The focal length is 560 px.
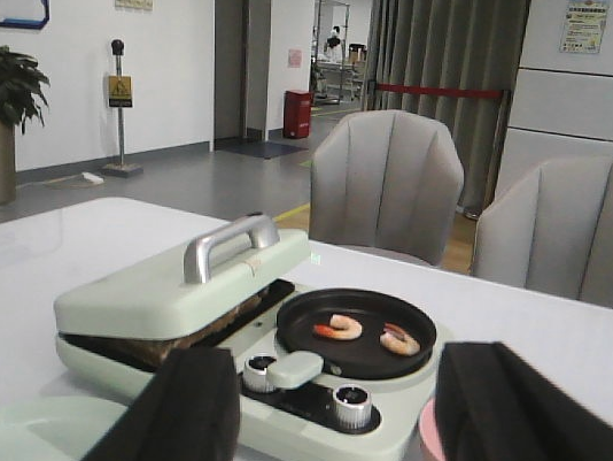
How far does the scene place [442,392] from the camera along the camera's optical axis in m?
0.108

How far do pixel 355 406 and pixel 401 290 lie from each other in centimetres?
43.5

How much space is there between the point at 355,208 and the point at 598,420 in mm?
1820

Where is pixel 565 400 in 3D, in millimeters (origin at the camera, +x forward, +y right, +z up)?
(87, 40, -26)

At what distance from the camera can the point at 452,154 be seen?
1766 millimetres

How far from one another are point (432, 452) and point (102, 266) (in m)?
0.613

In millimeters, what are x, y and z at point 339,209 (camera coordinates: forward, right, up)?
(1877, 109, 69)

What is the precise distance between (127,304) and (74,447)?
0.416 feet

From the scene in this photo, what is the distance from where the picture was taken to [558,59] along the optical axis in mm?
2948

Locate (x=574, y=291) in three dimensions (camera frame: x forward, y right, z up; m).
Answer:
(1.290, 0.617, -0.140)

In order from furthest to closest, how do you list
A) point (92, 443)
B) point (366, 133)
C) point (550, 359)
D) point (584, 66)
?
point (584, 66), point (366, 133), point (550, 359), point (92, 443)

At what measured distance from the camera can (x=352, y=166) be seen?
73.75 inches

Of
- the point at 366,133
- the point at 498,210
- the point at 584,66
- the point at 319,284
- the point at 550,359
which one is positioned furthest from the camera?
the point at 584,66

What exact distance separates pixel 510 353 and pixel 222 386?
52 mm

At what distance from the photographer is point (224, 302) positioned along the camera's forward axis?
0.514 metres

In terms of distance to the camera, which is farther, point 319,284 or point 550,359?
point 319,284

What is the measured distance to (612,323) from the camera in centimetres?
80.3

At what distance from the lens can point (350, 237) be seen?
1921 millimetres

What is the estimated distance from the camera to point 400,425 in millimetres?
450

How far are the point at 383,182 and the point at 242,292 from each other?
1.406 meters

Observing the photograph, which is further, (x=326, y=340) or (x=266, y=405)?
(x=326, y=340)

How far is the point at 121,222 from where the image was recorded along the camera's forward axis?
3.501 feet

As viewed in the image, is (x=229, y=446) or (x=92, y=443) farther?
(x=92, y=443)
